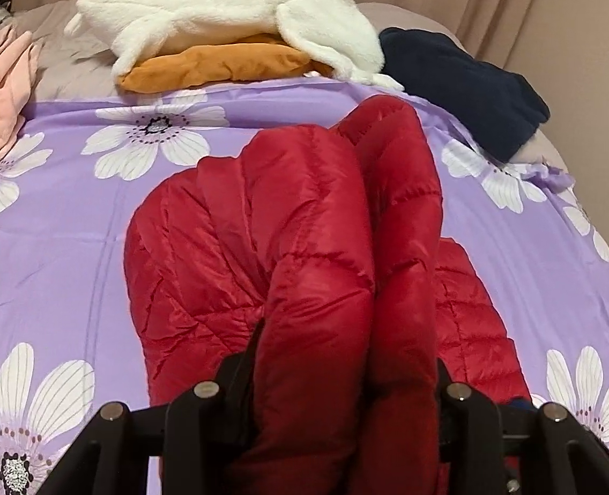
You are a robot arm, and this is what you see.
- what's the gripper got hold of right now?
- a red puffy quilted garment
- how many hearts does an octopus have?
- three hearts
- distance from the dark garment located at (x=466, y=82) to the folded sweater located at (x=224, y=66) in metres?
- About 0.402 m.
- What's the range from the camera to pixel (x=116, y=465) in metres?
- About 0.052 m.
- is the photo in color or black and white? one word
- color
- Please report the distance between the lens and the folded sweater located at (x=224, y=66). [metres]
- About 0.443 m.
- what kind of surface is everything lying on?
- it's all on a purple sheet with big white flowers.
- 0.8 m — is the dark garment located at (x=466, y=82) closer than that to the camera?
- Yes.
